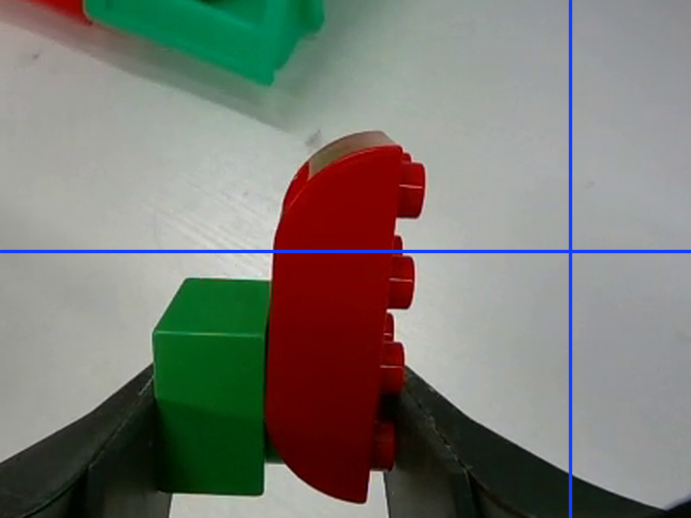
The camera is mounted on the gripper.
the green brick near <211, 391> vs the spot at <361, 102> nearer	The green brick near <211, 391>.
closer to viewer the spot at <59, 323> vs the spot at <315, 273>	The spot at <315, 273>.
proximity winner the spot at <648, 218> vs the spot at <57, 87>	The spot at <648, 218>.
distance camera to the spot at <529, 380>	32.4 cm.
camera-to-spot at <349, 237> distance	11.1 cm.
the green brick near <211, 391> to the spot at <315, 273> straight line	2.8 cm.
